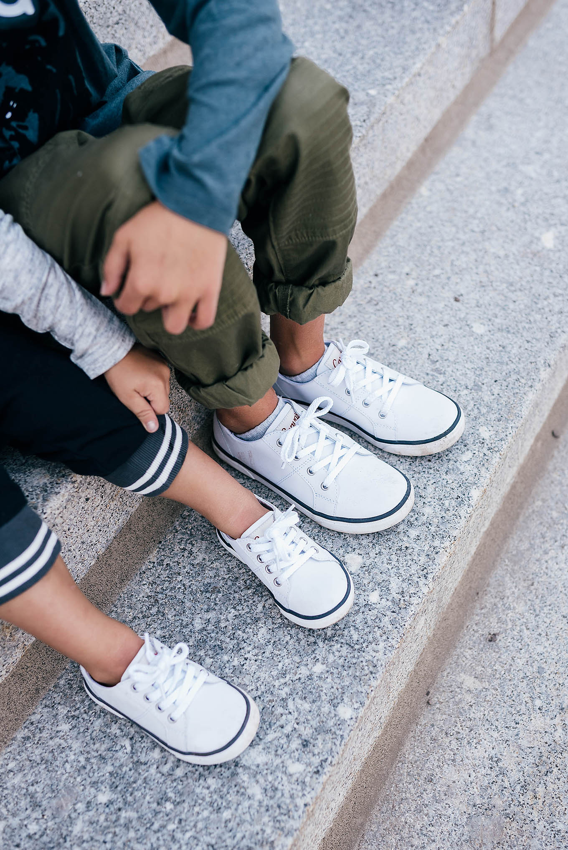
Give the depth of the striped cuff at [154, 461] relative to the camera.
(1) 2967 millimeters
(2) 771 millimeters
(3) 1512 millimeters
(2)
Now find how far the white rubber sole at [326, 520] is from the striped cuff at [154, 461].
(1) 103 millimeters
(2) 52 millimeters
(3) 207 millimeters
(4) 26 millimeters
(3)
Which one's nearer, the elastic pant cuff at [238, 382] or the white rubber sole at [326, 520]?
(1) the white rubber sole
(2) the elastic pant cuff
(2)
